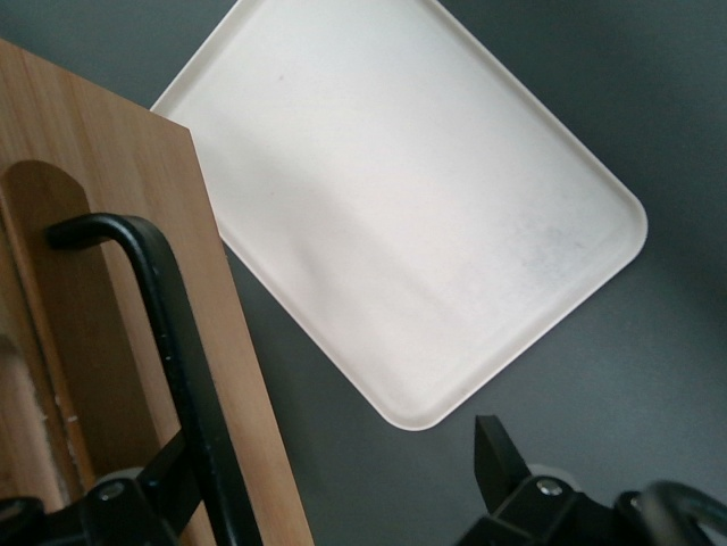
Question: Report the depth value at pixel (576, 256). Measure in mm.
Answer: I'd estimate 348 mm.

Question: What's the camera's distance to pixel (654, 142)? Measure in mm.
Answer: 331 mm.

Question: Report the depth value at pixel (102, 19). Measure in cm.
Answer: 41.1 cm from the camera.

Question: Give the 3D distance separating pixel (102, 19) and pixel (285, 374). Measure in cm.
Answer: My estimate is 37.8 cm.

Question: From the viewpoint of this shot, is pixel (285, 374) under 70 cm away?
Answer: Yes.

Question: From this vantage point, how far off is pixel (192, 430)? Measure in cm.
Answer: Approximately 11.6 cm.

